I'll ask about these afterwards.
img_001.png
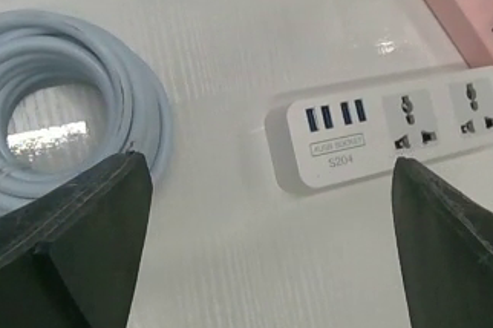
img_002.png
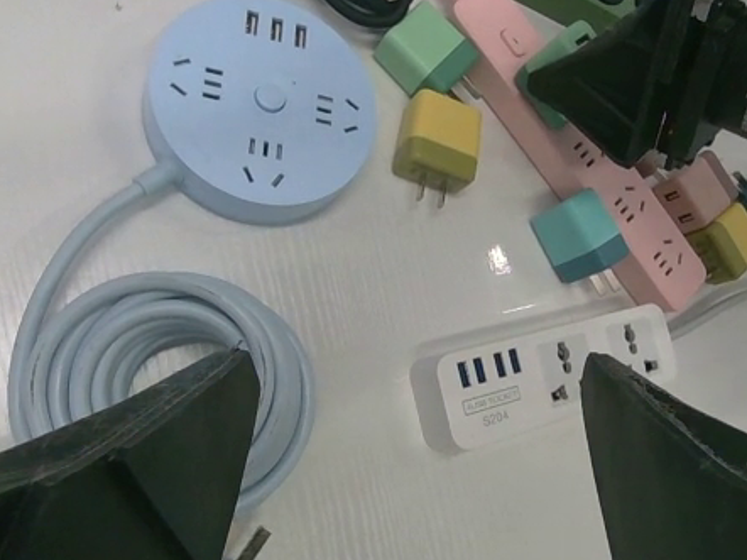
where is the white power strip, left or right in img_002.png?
Right

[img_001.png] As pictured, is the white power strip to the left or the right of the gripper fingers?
Right

